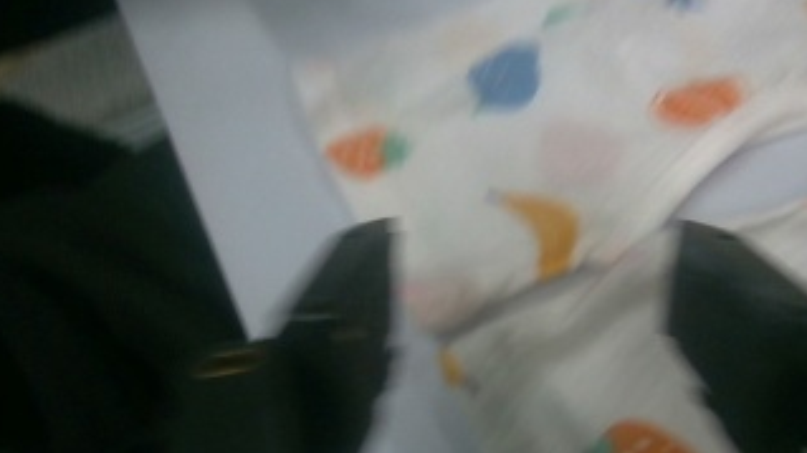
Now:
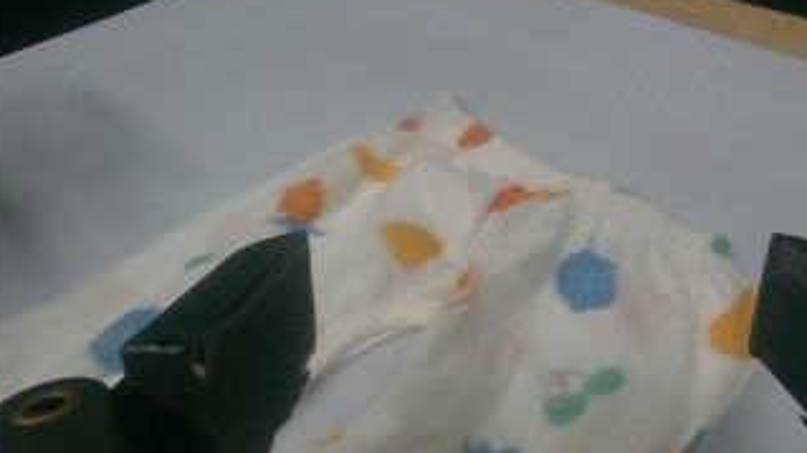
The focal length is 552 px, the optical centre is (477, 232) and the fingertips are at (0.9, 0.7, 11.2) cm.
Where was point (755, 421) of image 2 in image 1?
out of view
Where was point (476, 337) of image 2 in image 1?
out of view
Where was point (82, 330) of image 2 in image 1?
[449, 64]
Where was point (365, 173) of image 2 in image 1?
out of view
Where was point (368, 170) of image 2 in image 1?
out of view
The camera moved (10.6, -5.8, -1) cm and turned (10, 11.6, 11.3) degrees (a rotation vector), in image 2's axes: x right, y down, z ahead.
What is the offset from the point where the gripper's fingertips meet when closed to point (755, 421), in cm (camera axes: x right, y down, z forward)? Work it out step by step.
Same point in image 1: out of view, so can't triangulate
Estimated depth ≈ 19.2 cm
Right of the camera = (x - centre x) × depth / focal length = (755 - 477) × 19.2 / 552 = 9.7 cm
Down from the camera = (y - centre y) × depth / focal length = (421 - 232) × 19.2 / 552 = 6.6 cm
From the fingertips = (right, down, depth) - fingertips = (9.7, 6.6, 19.2) - (0.9, 0.7, 11.2) = (8.8, 5.9, 8.0) cm
Would closing now pinch that exact spot? no
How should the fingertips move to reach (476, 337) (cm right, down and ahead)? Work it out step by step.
Same point in image 1: out of view, so can't triangulate
Estimated depth ≈ 22.4 cm
Right of the camera = (x - centre x) × depth / focal length = (476 - 477) × 22.4 / 552 = 0.0 cm
Down from the camera = (y - centre y) × depth / focal length = (337 - 232) × 22.4 / 552 = 4.3 cm
From the fingertips = (right, down, depth) - fingertips = (0.0, 4.3, 22.4) - (0.9, 0.7, 11.2) = (-0.9, 3.6, 11.2) cm
Would closing now pinch that exact spot? no
